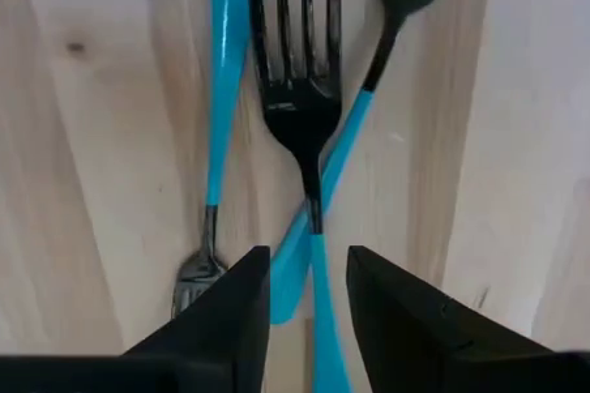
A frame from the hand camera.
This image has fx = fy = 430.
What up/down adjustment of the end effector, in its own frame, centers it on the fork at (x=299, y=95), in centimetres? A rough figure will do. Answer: 4 up
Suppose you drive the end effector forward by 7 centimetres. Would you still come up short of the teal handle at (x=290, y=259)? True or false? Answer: False
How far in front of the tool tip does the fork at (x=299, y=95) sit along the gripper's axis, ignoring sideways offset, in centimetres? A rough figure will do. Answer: 4
